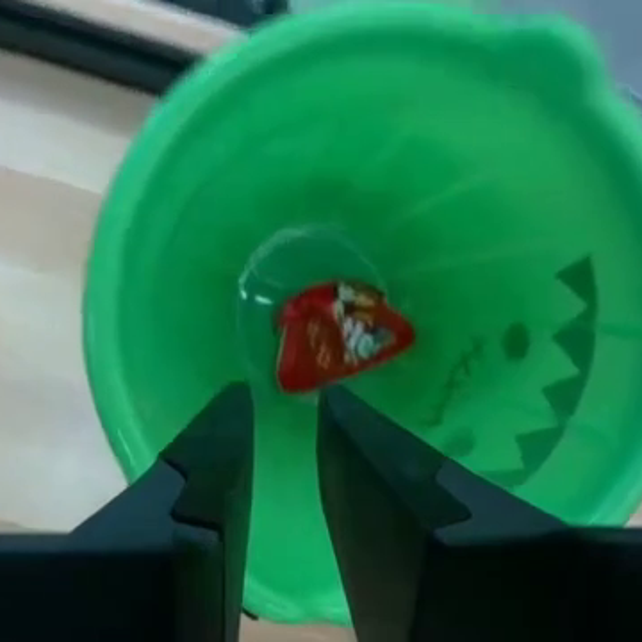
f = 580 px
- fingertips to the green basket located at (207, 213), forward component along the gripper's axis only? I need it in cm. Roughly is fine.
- 12 cm ahead.
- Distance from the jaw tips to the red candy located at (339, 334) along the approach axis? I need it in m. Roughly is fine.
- 0.14 m.
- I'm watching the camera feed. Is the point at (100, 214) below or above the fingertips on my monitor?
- In the picture, the point at (100, 214) is above the fingertips.
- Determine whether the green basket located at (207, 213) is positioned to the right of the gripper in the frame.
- nope
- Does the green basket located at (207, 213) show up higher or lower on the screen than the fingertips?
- The green basket located at (207, 213) is higher in the camera image.
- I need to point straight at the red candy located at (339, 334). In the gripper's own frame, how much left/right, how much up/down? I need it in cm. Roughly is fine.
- Go 3 cm to the right and 4 cm down.
